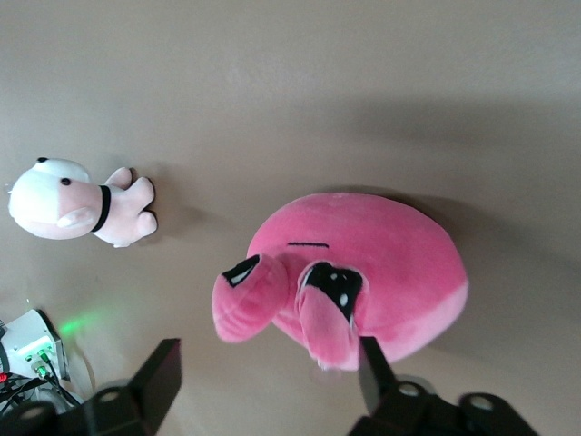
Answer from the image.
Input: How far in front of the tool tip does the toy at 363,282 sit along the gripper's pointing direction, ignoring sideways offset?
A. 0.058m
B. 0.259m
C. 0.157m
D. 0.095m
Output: A.
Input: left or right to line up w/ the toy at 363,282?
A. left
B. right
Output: B.
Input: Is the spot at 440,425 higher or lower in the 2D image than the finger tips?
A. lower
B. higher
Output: A.
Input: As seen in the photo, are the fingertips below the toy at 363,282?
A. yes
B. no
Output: A.
